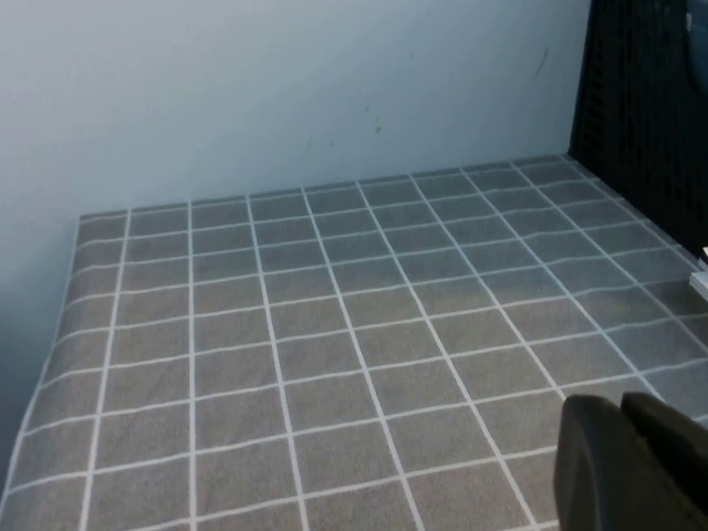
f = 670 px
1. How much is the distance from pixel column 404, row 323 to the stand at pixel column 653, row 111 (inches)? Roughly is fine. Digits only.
10
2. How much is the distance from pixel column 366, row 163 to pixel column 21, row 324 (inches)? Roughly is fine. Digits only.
15
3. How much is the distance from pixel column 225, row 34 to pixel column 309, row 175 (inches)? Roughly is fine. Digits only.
6
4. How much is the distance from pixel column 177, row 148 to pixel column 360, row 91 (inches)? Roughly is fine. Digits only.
7
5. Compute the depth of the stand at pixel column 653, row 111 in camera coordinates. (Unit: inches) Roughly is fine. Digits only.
20
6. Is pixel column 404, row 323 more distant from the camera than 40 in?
No
